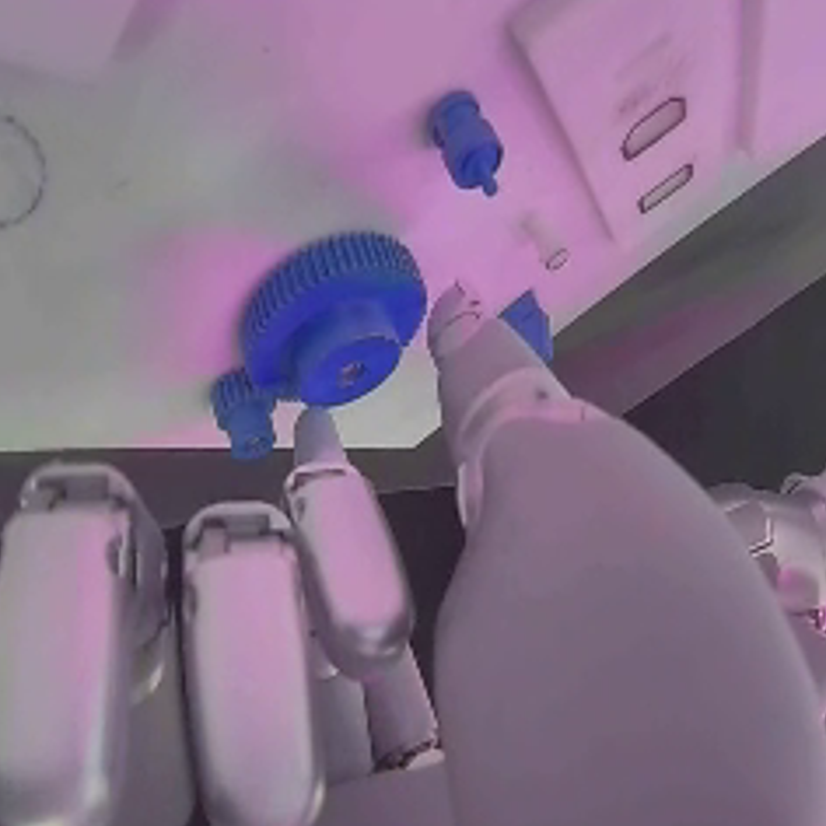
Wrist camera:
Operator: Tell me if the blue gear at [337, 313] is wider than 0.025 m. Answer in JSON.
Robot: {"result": true}
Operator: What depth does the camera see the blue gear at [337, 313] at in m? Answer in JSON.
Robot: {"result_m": 0.13}
